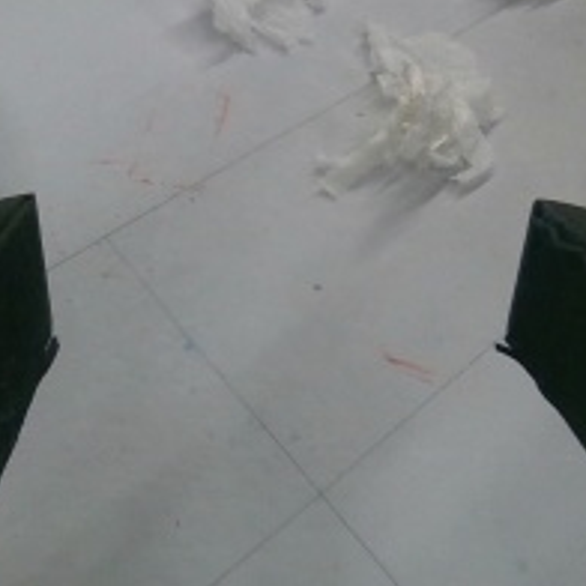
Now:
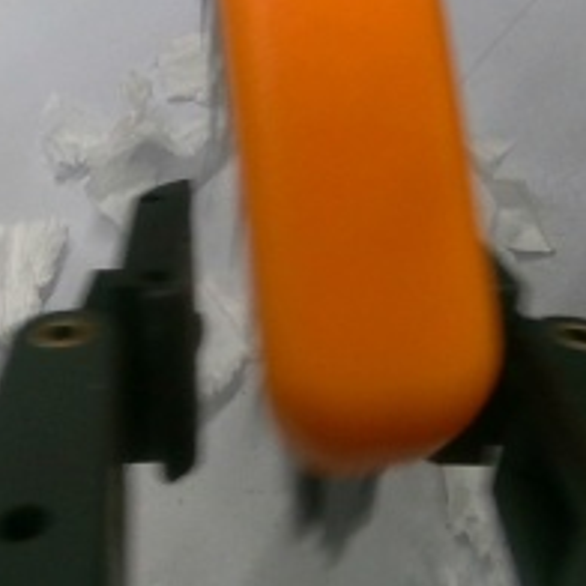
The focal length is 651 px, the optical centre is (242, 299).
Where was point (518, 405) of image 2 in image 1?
on the gripper
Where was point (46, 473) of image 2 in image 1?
on the gripper
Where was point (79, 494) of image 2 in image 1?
on the gripper
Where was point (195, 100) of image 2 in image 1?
out of view
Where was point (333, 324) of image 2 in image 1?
out of view
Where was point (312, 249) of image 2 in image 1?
out of view
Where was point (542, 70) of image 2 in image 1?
out of view
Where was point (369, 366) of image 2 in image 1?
out of view
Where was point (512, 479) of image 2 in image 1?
on the gripper
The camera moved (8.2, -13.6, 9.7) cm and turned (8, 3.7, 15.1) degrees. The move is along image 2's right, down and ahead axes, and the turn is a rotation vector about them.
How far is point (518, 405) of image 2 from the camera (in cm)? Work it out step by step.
Match in image 1: it moves with the camera, so can't triangulate
Estimated depth ≈ 8.2 cm
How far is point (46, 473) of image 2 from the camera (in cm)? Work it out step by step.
Match in image 1: it moves with the camera, so can't triangulate
Estimated depth ≈ 6.0 cm
